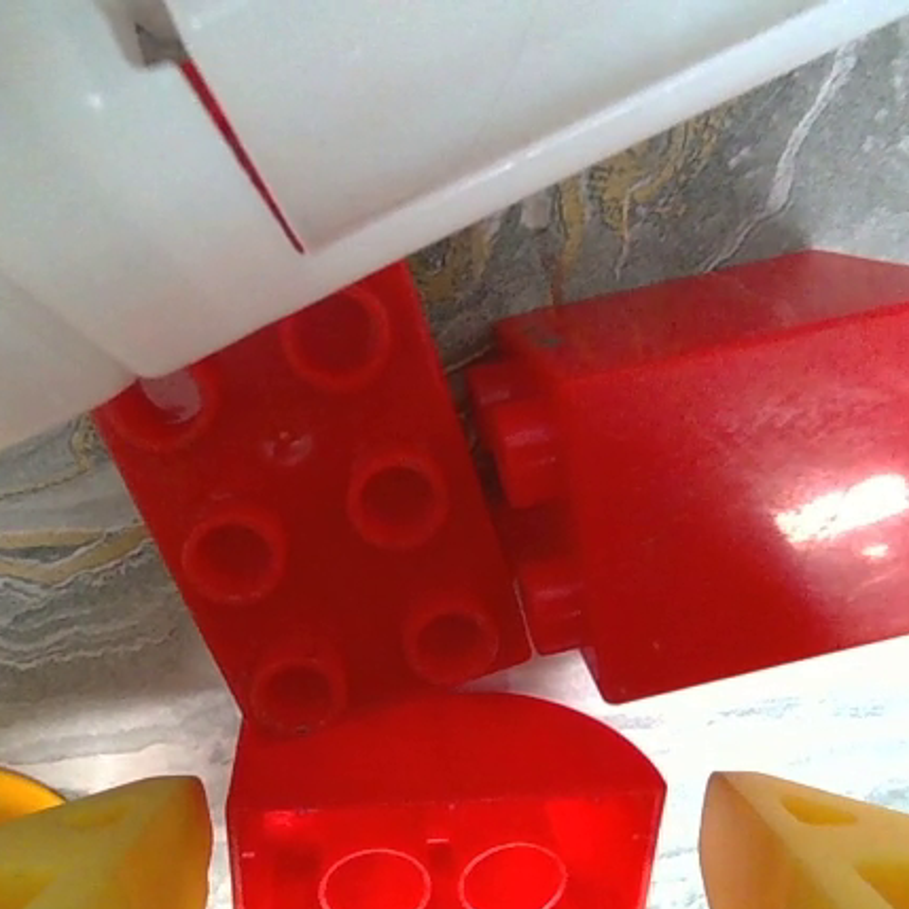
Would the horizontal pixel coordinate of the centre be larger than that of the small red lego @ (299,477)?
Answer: yes
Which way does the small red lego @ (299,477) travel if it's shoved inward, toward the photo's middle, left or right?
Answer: right
